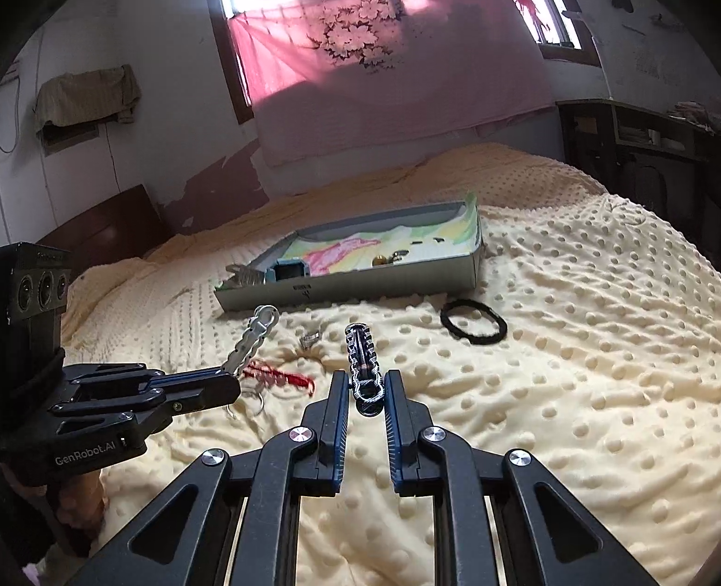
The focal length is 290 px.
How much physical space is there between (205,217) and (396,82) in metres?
1.262

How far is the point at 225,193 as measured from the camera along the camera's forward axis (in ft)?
4.500

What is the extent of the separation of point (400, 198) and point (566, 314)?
763 mm

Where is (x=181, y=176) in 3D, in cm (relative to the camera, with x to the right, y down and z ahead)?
(-106.0, -70.4, 135.2)

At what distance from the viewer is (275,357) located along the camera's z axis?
23.5cm

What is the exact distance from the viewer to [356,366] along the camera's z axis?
0.121m

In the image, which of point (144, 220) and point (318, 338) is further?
point (144, 220)

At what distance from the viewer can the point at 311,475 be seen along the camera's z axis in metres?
0.062

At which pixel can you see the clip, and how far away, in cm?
(252,334), 17.5 cm

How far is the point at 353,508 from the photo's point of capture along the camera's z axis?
0.113m

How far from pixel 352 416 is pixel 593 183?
2.106 ft

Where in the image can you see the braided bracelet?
(362, 356)

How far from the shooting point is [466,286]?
24.3 centimetres

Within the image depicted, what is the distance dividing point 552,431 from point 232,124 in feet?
5.158

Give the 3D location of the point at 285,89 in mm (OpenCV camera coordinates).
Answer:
(-334, -920, 1017)

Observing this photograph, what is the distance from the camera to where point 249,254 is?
581mm

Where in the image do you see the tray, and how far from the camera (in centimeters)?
(359, 290), 27.6 centimeters

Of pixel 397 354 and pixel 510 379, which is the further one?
pixel 397 354

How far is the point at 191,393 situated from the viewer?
121 millimetres

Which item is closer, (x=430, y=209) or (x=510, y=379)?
(x=510, y=379)
